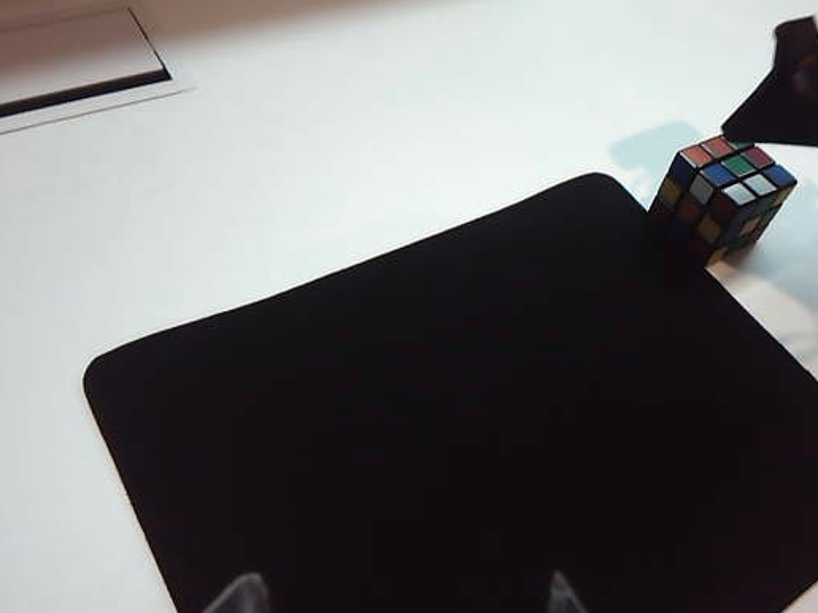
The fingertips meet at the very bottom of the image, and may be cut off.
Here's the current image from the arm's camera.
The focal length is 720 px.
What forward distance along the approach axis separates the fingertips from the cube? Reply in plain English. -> The along-axis distance from the fingertips to the cube works out to 364 millimeters.
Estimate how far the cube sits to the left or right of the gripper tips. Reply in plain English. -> The lateral move that lines the hand up with the cube is 159 millimeters right.
